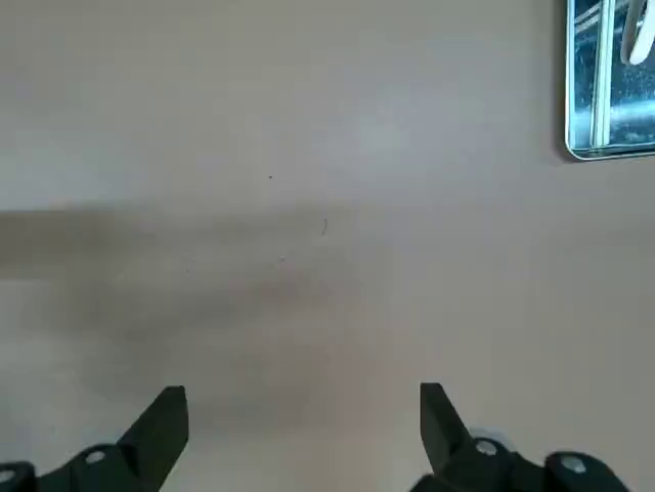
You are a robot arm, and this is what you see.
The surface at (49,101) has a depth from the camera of 0.515 meters.
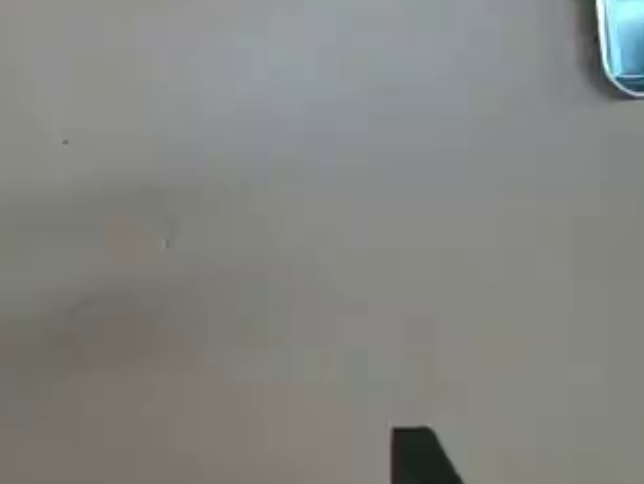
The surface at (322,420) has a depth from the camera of 0.589 meters.
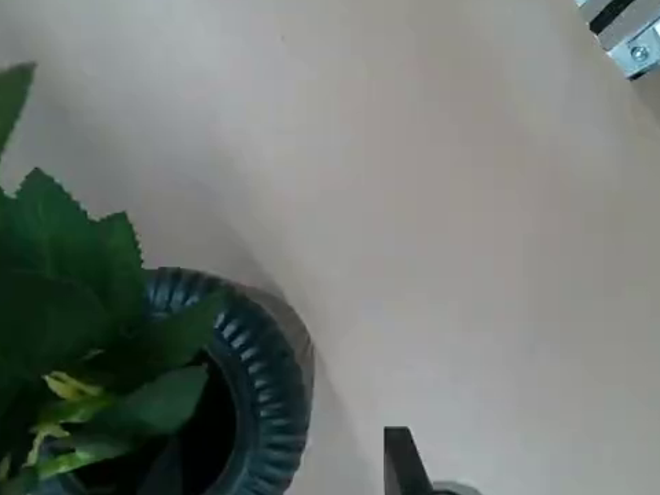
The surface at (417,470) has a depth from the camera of 0.121 meters.
